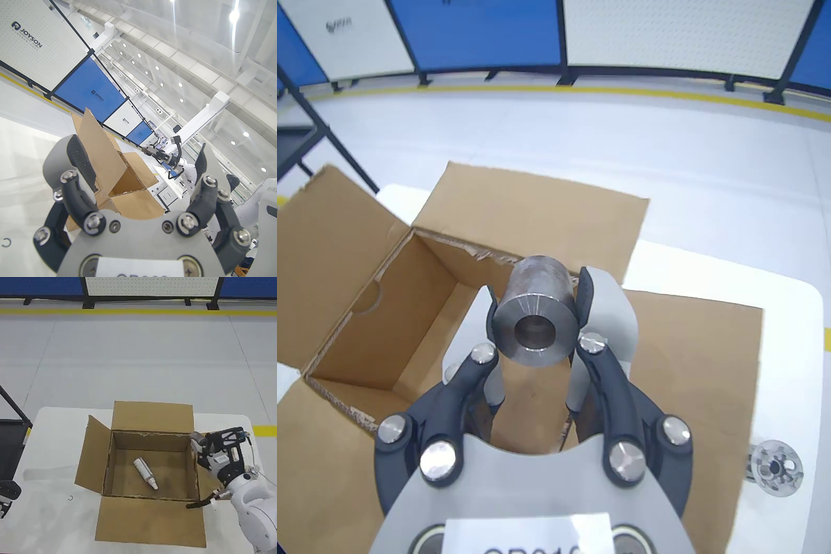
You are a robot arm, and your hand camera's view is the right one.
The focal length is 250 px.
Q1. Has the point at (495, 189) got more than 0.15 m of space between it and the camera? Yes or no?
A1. Yes

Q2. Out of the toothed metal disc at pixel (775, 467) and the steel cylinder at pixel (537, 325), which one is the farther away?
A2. The toothed metal disc

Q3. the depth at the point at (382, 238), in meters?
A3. 0.32 m

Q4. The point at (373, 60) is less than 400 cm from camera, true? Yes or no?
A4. Yes

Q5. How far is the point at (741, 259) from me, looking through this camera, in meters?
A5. 1.15 m

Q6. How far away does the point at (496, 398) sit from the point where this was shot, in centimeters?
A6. 9 cm

